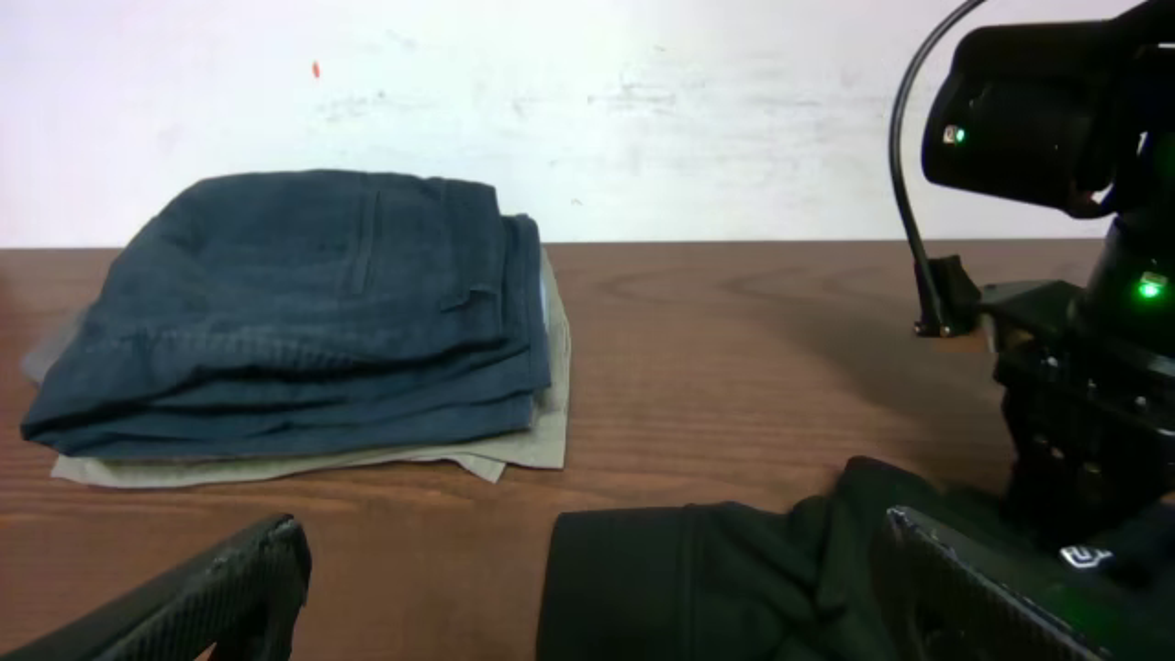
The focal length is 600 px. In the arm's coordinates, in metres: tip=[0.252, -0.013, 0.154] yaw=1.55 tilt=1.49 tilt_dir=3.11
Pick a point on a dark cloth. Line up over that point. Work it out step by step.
Dark cloth: pixel (313, 324)
Where the gripper would land: below the image
Error right in the image ≈ -0.150 m
Error up in the image ≈ 0.219 m
Image right, in the arm's axes = (cos(yaw), sin(yaw)) = (cos(1.55), sin(1.55)) = (0.021, 1.000)
Image up, in the arm's axes = (-sin(yaw), cos(yaw)) = (-1.000, 0.021)
Move = error right · image right + error up · image up = -0.150 · (0.021, 1.000) + 0.219 · (-1.000, 0.021) = (-0.222, -0.145) m
Target = tip + move = (0.252, -0.013) + (-0.222, -0.145) = (0.030, -0.158) m
Length of the move = √((-0.222)² + (-0.145)²) = 0.265 m
Lined up before the move (within 0.02 m)? 0.265 ≥ 0.02, so no
